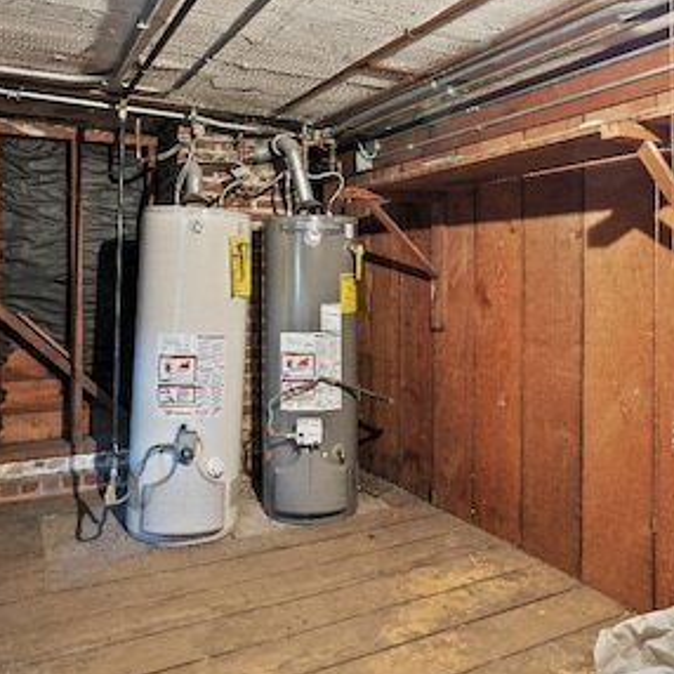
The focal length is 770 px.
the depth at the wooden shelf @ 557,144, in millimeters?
2591 millimeters
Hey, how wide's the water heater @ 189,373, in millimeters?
473 millimeters
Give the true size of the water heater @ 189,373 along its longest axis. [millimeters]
1452 millimeters
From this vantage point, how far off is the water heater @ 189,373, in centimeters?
337.0 centimeters
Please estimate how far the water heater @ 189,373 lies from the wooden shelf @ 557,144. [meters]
1.801 meters
